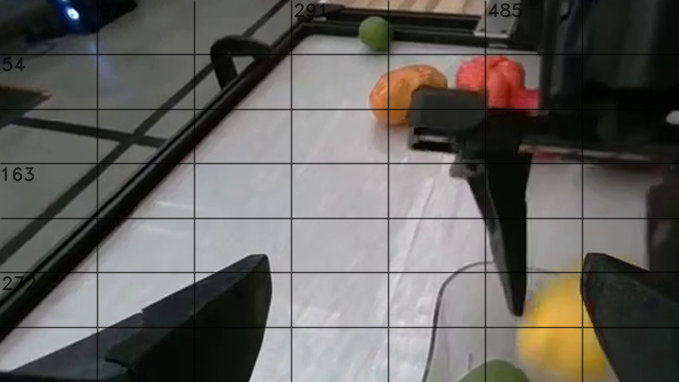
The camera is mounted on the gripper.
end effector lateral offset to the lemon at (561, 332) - 66 millimeters right
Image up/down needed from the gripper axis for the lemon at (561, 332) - Down
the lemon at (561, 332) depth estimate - 195 millimeters
